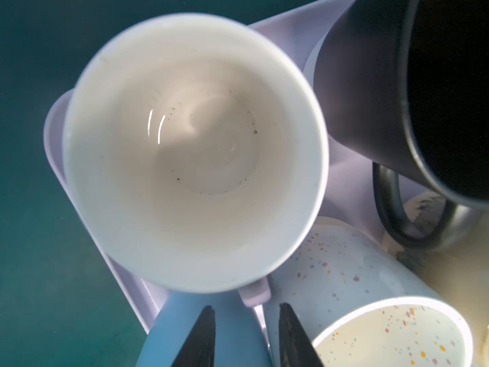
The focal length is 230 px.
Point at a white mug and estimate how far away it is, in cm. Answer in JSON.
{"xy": [193, 149], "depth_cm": 13.5}
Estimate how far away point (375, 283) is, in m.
0.107
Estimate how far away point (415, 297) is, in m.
0.098
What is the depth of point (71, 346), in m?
0.191
